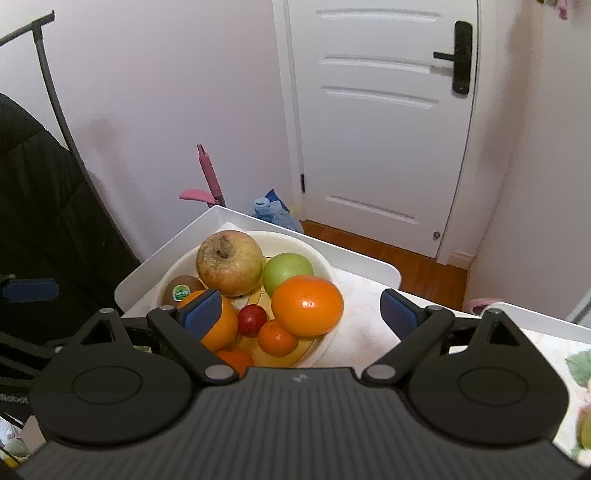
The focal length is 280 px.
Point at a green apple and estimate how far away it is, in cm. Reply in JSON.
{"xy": [282, 267], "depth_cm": 26.5}
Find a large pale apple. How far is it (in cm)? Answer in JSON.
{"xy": [231, 262], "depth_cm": 26.2}
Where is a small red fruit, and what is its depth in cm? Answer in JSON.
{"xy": [253, 315], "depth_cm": 24.6}
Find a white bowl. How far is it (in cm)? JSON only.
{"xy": [273, 244], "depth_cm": 32.9}
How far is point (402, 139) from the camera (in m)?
1.01
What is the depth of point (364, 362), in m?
0.23
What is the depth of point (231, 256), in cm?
26.6
